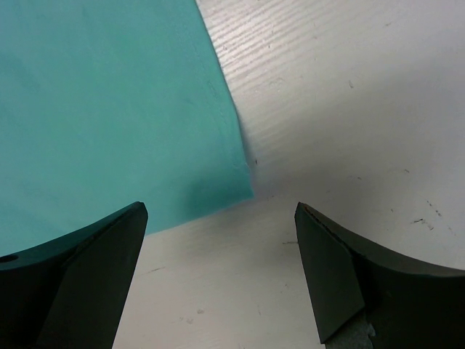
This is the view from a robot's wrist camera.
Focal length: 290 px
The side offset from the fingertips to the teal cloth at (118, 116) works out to 2.9 inches left.
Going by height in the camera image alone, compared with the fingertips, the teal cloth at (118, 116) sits higher.
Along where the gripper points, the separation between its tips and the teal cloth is 3.0 inches.
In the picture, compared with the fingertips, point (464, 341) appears lower.
